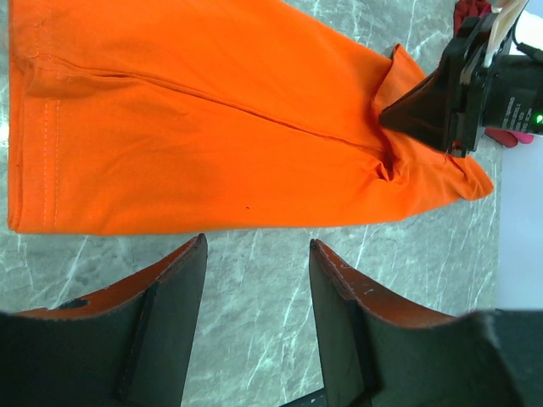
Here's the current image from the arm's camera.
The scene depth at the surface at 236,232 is 0.292 meters.
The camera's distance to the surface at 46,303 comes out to 0.206 meters.
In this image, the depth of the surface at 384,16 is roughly 0.418 meters.
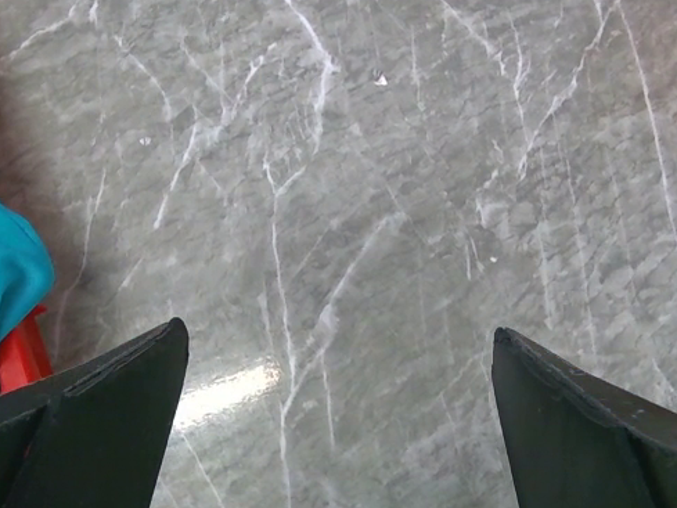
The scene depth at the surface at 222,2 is 0.429 meters.
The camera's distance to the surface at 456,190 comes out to 0.385 meters.
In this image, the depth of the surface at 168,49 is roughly 0.413 meters.
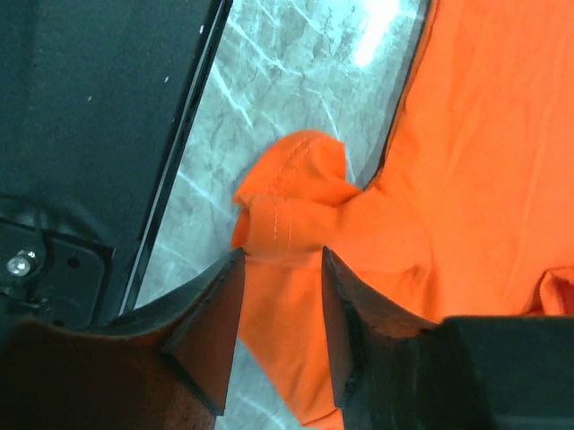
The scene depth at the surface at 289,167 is 0.157 meters.
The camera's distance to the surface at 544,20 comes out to 0.164 meters.
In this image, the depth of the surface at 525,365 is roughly 0.031 meters.
